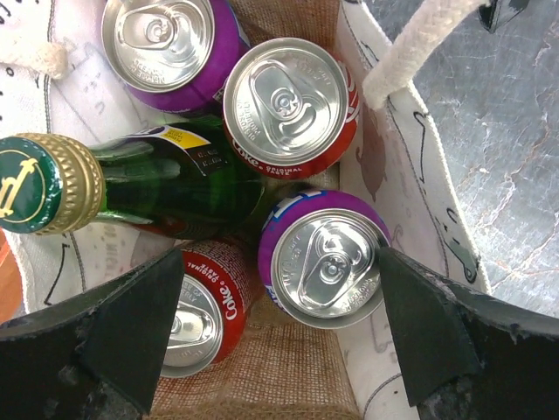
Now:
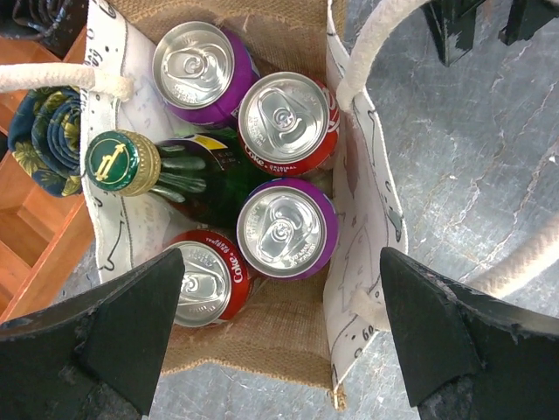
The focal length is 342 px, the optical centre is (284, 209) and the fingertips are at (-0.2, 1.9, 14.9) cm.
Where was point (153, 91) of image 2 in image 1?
[105, 64]
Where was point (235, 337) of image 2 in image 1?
[233, 399]
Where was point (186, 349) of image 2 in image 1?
[169, 414]
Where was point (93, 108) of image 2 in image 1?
[1, 87]
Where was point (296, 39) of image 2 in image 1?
[296, 2]
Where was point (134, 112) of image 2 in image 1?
[78, 93]
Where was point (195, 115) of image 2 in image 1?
[164, 99]
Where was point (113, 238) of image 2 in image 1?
[51, 271]
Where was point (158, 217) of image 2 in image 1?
[122, 230]
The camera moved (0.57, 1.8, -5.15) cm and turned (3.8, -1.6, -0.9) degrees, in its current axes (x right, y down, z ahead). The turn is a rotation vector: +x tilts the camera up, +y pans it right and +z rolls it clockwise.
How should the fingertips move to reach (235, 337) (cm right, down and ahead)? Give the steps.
Match in image 1: (233, 399)
Lens distortion: small
Corrected for the turn = (233, 399) rotated by (-3.8, 1.6, 0.9) degrees = (238, 428)
Shift in y = 428 - 337 = 91 px
Pixels from centre = 428 - 209 = 219 px
Depth = (focal length * move down - pixels from centre * move ahead) / shift = (342 * 1.8 - 219 * (-5.15)) / 91 = (615.6 - (-1127.85)) / 91 = 1743.45 / 91 = 19.2 cm
Right of the camera = (x - centre x) * depth / focal length = (235 - 284) * 19.2 / 342 = -2.8 cm
Down from the camera = (y - centre y) * depth / focal length = (337 - 209) * 19.2 / 342 = 7.2 cm
From the fingertips = (right, down, depth) - fingertips = (-2.8, 7.2, 19.2) - (-0.2, 1.9, 14.9) = (-2.6, 5.3, 4.3) cm
Between the fingers? no
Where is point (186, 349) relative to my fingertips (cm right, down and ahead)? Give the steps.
Match in image 1: (169, 414)
Lens distortion: small
Corrected for the turn = (169, 414) rotated by (-3.8, 1.6, 0.9) degrees = (171, 442)
Shift in y = 442 - 349 = 93 px
Pixels from centre = 442 - 209 = 233 px
Depth = (focal length * move down - pixels from centre * move ahead) / shift = (342 * 1.8 - 233 * (-5.15)) / 93 = (615.6 - (-1199.95)) / 93 = 1815.55 / 93 = 19.5 cm
Right of the camera = (x - centre x) * depth / focal length = (186 - 284) * 19.5 / 342 = -5.6 cm
Down from the camera = (y - centre y) * depth / focal length = (349 - 209) * 19.5 / 342 = 8.0 cm
From the fingertips = (right, down, depth) - fingertips = (-5.6, 8.0, 19.5) - (-0.2, 1.9, 14.9) = (-5.4, 6.1, 4.6) cm
Between the fingers? no
